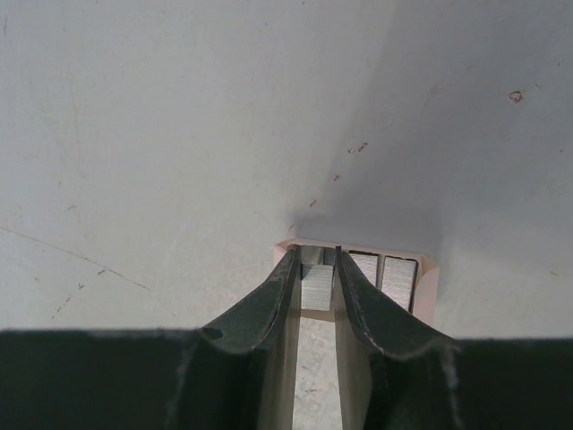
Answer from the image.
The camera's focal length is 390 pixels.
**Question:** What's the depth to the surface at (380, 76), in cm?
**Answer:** 14.1

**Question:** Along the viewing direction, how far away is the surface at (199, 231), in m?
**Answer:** 0.188

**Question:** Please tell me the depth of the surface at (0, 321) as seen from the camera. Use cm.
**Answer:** 26.0

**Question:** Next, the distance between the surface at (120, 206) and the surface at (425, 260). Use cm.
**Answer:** 14.9

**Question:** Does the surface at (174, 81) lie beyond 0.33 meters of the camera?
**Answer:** no

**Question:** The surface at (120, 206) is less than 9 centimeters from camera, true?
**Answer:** no

